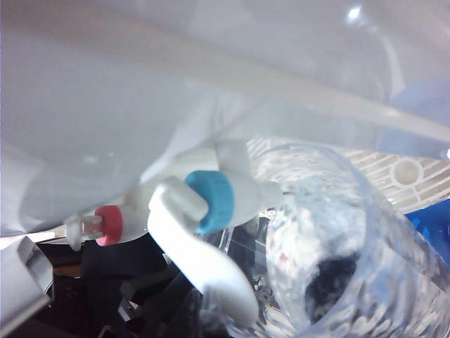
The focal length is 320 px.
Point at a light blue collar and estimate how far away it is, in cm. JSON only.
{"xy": [211, 200], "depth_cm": 12.0}
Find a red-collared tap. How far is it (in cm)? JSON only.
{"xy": [107, 224], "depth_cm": 20.0}
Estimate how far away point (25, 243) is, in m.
0.145
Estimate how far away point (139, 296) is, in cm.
17.3
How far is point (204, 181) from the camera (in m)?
0.123
